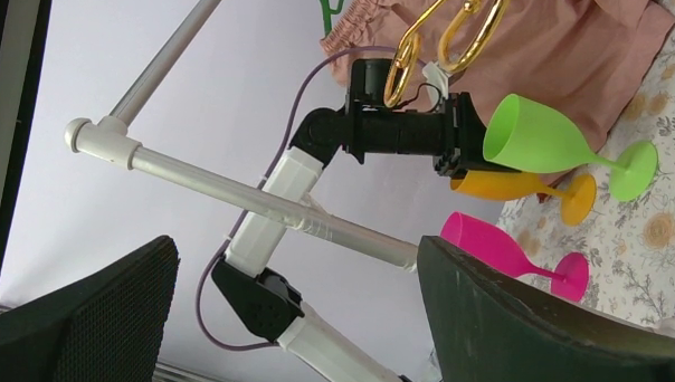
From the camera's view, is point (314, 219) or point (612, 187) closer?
point (314, 219)

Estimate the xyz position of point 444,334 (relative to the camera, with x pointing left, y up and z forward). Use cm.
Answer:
(-2.7, -3.6, 12.6)

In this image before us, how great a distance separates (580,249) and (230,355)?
72.3 centimetres

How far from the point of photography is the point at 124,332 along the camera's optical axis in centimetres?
10.2

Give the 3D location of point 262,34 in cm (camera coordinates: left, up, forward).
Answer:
(14.0, 28.9, 87.4)

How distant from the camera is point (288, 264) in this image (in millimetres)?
976

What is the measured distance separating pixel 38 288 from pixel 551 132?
1.024m

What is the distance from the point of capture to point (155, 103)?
2.970 ft

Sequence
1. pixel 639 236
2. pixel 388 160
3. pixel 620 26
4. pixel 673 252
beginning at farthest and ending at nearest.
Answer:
1. pixel 388 160
2. pixel 620 26
3. pixel 639 236
4. pixel 673 252

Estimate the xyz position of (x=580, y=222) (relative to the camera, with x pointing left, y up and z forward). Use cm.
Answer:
(-31.9, -4.2, 66.1)

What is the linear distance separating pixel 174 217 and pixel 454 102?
0.607 m

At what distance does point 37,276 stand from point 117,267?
1.074 metres

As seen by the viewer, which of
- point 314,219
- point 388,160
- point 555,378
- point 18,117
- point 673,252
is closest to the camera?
point 555,378

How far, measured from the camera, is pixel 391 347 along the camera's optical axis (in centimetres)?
101.9

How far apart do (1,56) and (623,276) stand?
2.754 meters

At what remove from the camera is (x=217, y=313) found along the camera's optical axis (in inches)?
39.65

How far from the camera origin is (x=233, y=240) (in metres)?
0.631

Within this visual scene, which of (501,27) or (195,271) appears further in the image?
(195,271)

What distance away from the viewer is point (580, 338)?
0.236 ft

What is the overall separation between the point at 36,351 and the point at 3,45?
2.841 m

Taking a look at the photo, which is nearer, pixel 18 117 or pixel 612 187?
pixel 612 187

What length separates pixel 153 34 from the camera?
0.877m

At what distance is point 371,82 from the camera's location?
61.3cm
